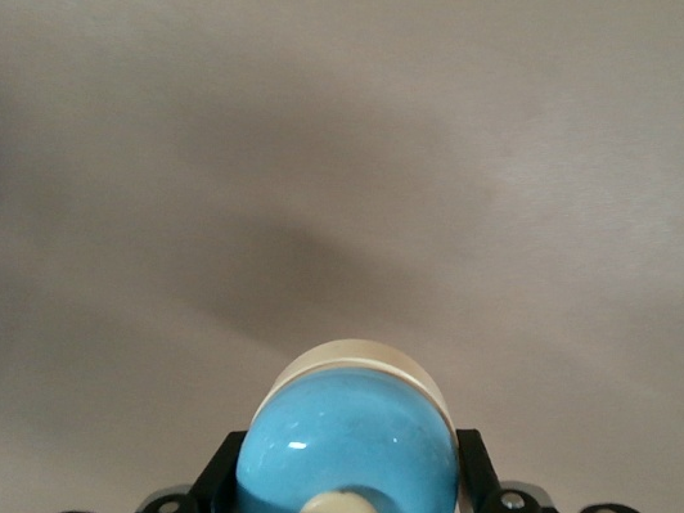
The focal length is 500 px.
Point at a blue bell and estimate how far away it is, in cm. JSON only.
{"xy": [350, 494], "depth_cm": 11.0}
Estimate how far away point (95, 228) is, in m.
0.274
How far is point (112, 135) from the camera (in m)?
0.262
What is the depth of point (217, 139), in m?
0.259
